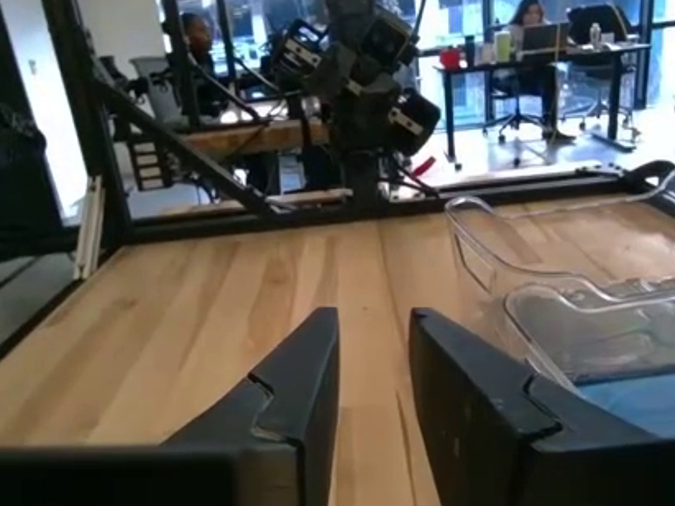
Report the depth value at point (444, 50). No need to be exact. -> 4.16m.
Can you tell if point (619, 40) is closer to the camera than point (363, 9)? -> No.
Compared with point (311, 204), is point (306, 298) farther from the camera? -> No.
please estimate depth for point (348, 22)
No need to be exact. -> 0.58m.
Say the depth of point (403, 299). No need to be exact. -> 0.52m.
Please compute the straight-line distance between point (444, 50) and point (306, 298). No need to be exact. -> 4.06m.
